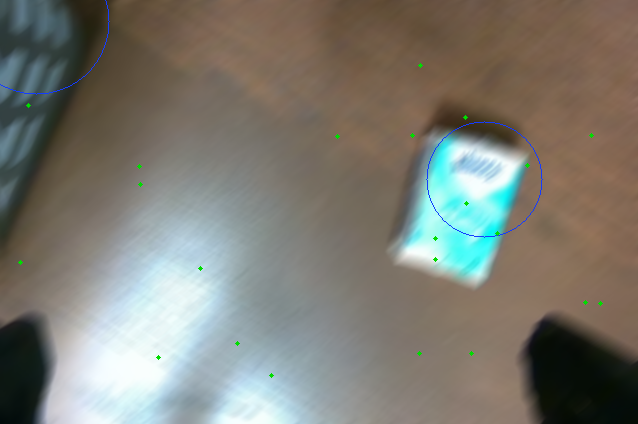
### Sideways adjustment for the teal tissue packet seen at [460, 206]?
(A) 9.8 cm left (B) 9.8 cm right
B

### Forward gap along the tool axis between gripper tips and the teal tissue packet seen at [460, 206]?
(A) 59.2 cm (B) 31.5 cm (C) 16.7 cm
C

